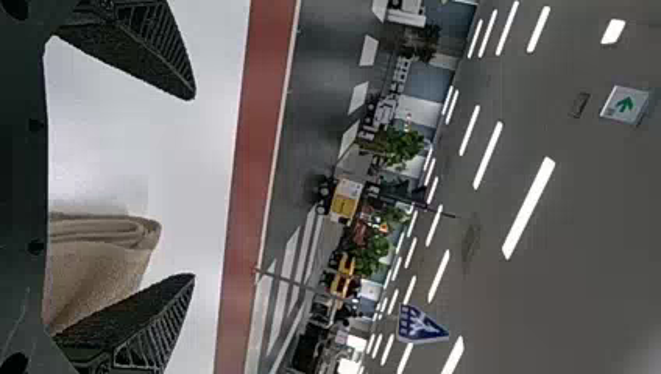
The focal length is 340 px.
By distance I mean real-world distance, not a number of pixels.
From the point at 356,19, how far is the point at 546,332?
4.564 metres

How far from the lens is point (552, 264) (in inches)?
118.81

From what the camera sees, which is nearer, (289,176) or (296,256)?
(289,176)

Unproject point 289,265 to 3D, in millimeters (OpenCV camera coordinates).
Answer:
(-634, 1226, 5168)

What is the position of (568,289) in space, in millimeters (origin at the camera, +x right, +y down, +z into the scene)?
(1918, 836, 2698)

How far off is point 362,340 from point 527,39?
9.723 meters

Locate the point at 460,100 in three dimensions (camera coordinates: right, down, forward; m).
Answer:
(4.124, -2.704, 10.680)

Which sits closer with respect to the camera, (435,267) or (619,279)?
(619,279)

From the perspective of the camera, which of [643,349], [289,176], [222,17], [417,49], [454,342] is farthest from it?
[417,49]

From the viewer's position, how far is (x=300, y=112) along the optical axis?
3711 millimetres

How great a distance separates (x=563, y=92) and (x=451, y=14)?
436.67 inches

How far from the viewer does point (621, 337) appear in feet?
6.756

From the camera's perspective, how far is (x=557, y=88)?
4.013 m

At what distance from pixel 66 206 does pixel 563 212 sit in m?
3.684

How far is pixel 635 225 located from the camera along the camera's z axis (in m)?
2.206

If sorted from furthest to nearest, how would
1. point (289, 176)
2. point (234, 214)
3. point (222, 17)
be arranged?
point (289, 176) > point (234, 214) > point (222, 17)

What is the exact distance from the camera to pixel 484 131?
682.0 centimetres

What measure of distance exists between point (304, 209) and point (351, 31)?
274.2 cm

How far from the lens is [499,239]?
442.9 cm

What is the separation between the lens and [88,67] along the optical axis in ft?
0.845

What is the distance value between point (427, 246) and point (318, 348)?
3784mm

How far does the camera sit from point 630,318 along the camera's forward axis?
2.030 meters

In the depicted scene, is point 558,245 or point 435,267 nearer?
point 558,245
